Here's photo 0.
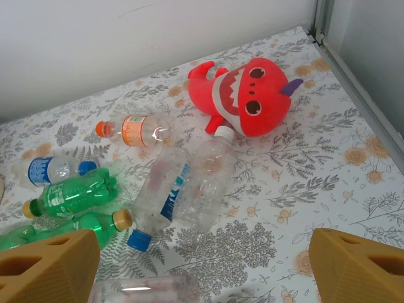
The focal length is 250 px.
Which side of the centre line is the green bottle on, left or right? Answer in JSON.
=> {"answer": "left"}
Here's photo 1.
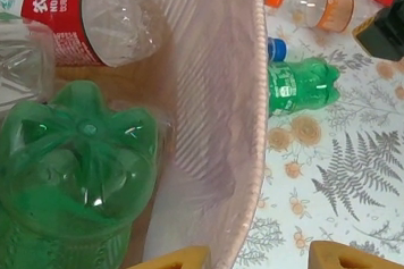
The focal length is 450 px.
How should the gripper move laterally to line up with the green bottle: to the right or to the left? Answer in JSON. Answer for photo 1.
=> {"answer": "left"}
